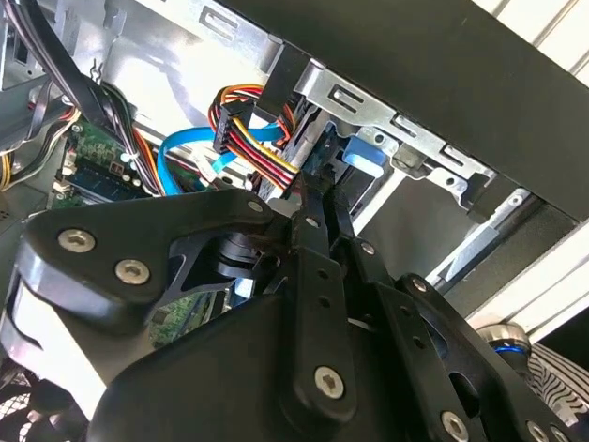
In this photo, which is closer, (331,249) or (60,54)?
(331,249)

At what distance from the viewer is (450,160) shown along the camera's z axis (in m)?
0.137

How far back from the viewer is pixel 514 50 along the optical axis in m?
0.112

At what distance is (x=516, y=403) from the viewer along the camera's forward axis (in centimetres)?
8.7

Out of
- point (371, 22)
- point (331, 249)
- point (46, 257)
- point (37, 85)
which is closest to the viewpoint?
point (46, 257)

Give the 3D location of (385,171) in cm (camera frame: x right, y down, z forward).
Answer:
(3.9, -2.2, 16.2)

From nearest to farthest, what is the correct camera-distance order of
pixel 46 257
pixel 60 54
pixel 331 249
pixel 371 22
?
1. pixel 46 257
2. pixel 371 22
3. pixel 331 249
4. pixel 60 54

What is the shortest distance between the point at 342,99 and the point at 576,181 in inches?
3.54

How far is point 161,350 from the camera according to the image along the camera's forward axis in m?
0.066

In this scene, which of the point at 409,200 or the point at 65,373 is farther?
the point at 409,200

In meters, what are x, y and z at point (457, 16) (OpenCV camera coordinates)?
(0.047, -0.060, 0.107)

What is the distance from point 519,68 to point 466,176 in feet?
0.133

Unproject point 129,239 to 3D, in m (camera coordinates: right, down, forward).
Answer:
(-0.036, 0.004, 0.080)

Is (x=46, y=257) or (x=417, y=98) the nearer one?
(x=46, y=257)

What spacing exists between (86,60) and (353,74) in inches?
7.43

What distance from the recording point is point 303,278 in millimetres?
89

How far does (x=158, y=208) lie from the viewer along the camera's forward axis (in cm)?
9.3

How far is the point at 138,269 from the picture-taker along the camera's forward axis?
74 mm

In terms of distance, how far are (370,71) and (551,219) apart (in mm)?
92

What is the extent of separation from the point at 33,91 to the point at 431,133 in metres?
0.230

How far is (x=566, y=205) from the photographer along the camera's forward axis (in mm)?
138

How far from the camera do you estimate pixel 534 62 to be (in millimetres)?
113

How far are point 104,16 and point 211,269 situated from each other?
0.188 metres
